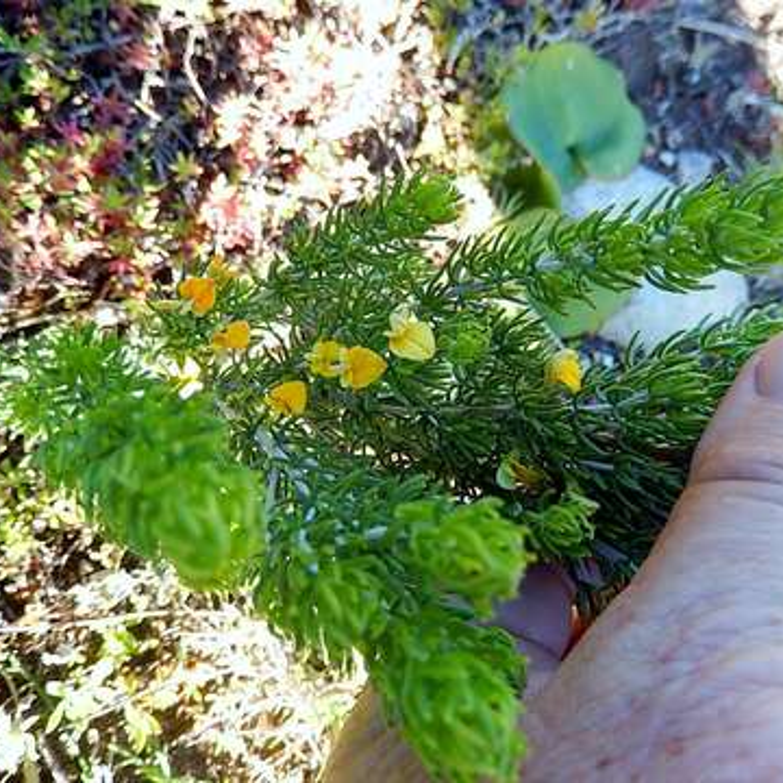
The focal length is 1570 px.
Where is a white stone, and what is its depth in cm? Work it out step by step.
Pixel: (649, 299)
Edges: (599, 181), (690, 327)
Span in the image = sqrt((690 - 599)^2 + (327 - 181)^2) = 172 px
Actual span ≈ 6.0 cm
Distance from the camera = focal length * actual span / span in the image = 1570 * 6.0 / 172 = 54.8 cm
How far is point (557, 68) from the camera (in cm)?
54.1
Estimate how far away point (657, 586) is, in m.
0.294
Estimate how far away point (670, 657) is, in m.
0.290
